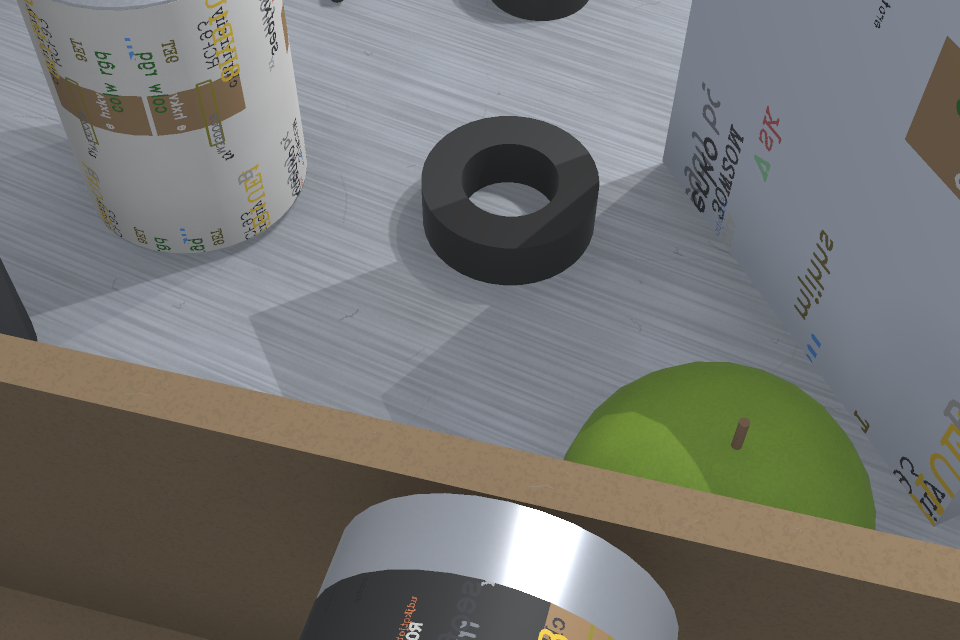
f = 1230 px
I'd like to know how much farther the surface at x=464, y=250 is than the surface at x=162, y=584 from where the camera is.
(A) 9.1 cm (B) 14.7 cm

A

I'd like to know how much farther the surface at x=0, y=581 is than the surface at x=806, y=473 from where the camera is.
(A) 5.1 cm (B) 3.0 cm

A

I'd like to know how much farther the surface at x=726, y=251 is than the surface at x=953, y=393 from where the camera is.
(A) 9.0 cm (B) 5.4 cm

A

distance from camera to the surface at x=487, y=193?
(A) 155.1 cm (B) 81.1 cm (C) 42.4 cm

C

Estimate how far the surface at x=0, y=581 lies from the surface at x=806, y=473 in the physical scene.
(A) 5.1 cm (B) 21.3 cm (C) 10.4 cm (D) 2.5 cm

B

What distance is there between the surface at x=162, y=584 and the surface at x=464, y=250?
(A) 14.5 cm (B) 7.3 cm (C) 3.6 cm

A

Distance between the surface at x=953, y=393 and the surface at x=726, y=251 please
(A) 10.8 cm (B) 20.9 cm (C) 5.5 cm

A

